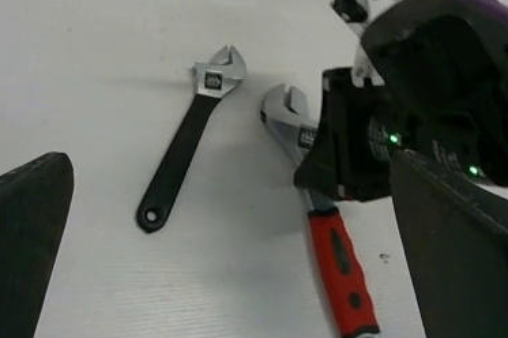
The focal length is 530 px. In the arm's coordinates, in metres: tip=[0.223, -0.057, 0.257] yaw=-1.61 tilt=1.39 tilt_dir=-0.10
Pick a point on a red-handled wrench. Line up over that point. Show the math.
Red-handled wrench: at (283, 106)
Where the gripper would land: (114, 298)
Offset right in the picture ~ 0.130 m
Offset up in the picture ~ 0.170 m
Picture right, in the arm's axes = (cos(yaw), sin(yaw)) = (cos(-1.61), sin(-1.61)) = (-0.039, -0.999)
Picture up, in the arm's axes = (-sin(yaw), cos(yaw)) = (0.999, -0.039)
Move = offset right * picture right + offset up * picture up = 0.130 * (-0.039, -0.999) + 0.170 * (0.999, -0.039) = (0.165, -0.137) m
New position = tip + move = (0.223, -0.057) + (0.165, -0.137) = (0.388, -0.194) m
Distance to move = sqrt(0.165**2 + (-0.137)**2) = 0.214 m
Lined up to begin with (within 0.02 m)? 0.214 >= 0.02, so no
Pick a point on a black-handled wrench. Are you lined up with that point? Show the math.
Black-handled wrench: at (217, 77)
Where the gripper would land: (114, 298)
Offset right in the picture ~ 0.068 m
Offset up in the picture ~ 0.191 m
Picture right, in the arm's axes = (cos(yaw), sin(yaw)) = (cos(-1.61), sin(-1.61)) = (-0.039, -0.999)
Picture up, in the arm's axes = (-sin(yaw), cos(yaw)) = (0.999, -0.039)
Move = offset right * picture right + offset up * picture up = 0.068 * (-0.039, -0.999) + 0.191 * (0.999, -0.039) = (0.188, -0.075) m
New position = tip + move = (0.223, -0.057) + (0.188, -0.075) = (0.411, -0.132) m
Distance to move = sqrt(0.188**2 + (-0.075)**2) = 0.202 m
Lined up (within 0.02 m)? 0.202 >= 0.02, so no
